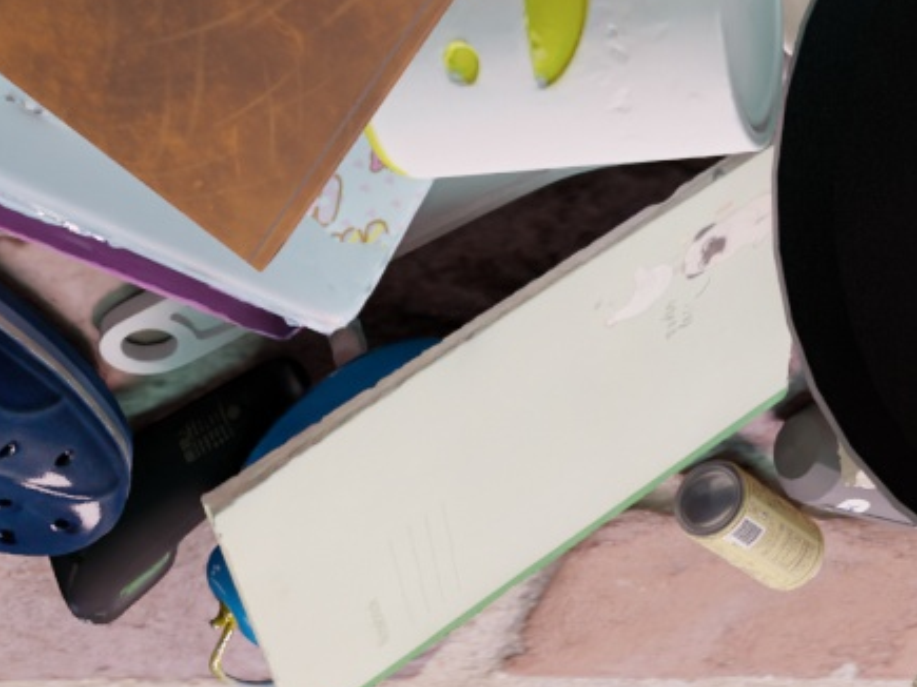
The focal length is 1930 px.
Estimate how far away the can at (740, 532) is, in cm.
88.4
